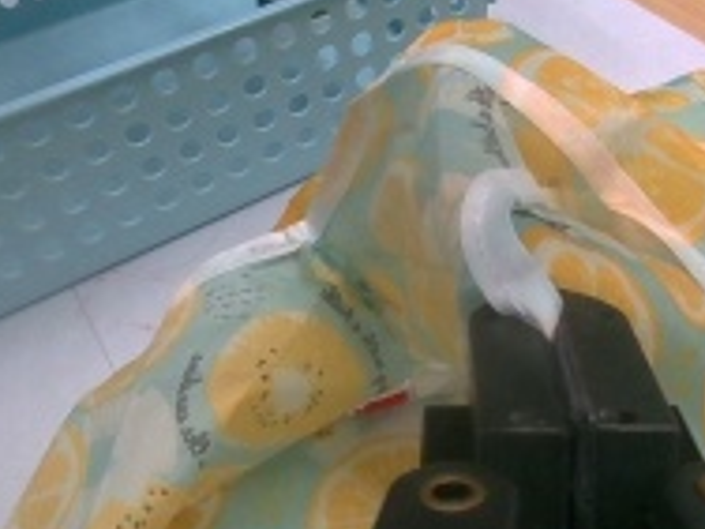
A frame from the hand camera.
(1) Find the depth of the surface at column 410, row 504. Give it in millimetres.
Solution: Approximately 69 mm
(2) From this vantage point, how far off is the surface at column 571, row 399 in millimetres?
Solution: Approximately 85 mm
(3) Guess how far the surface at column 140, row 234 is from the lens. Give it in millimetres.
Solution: Approximately 326 mm
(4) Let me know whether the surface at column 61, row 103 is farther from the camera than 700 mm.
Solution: No
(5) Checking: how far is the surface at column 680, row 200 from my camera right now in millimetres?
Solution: Approximately 159 mm
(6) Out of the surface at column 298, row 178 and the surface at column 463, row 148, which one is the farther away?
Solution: The surface at column 298, row 178
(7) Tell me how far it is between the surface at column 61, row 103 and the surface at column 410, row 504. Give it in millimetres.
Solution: Approximately 236 mm
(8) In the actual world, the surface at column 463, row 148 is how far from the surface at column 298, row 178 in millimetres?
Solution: Approximately 196 mm
